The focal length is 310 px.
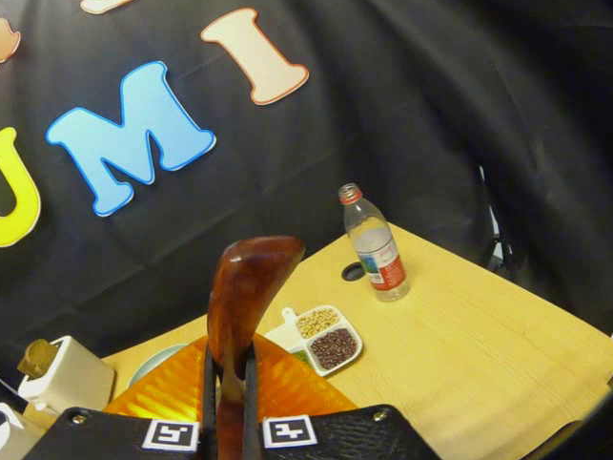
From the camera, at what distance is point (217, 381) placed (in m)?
0.111

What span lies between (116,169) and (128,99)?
201mm

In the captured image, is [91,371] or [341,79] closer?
[91,371]

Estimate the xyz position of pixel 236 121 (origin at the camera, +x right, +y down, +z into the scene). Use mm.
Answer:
(-158, -294, 684)

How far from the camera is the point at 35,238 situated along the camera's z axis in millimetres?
577

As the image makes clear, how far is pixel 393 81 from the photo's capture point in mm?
675

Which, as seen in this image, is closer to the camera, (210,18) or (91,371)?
(91,371)

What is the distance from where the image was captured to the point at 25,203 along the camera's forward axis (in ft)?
1.783

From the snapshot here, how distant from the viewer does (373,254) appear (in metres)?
0.433

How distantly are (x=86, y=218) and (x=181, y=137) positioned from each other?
1.106 feet

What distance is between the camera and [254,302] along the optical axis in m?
0.097

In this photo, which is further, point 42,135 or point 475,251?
point 475,251

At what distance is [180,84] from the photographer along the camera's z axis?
61.8 centimetres

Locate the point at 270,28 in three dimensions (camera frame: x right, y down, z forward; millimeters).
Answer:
(-57, -583, 634)

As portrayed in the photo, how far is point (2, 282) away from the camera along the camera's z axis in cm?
55.3

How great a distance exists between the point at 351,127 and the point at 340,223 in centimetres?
29.0

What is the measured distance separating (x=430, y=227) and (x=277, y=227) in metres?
0.432
